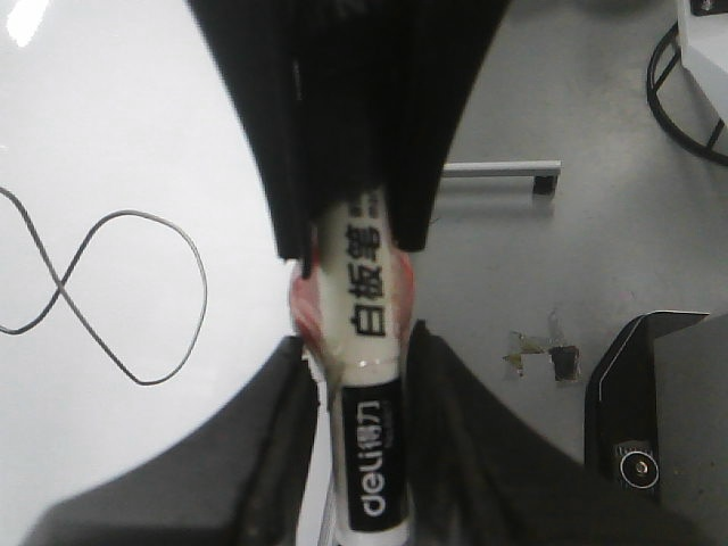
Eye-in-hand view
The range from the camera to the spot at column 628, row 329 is 1029 mm.
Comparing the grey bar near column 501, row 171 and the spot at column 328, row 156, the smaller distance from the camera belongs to the spot at column 328, row 156.
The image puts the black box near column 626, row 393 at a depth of 917 mm.
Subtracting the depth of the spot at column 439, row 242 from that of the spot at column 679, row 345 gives -496 mm.
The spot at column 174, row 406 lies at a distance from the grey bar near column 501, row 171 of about 1096 mm.
